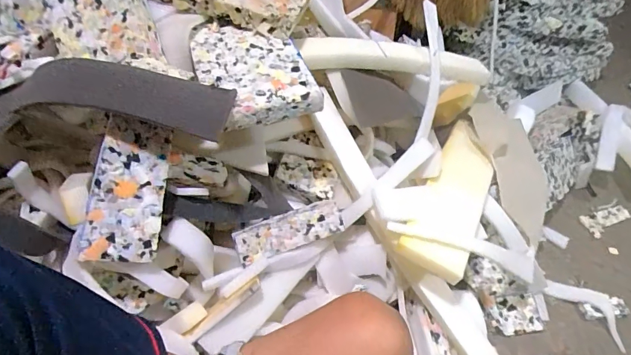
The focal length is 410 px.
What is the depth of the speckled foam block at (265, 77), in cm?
65.1
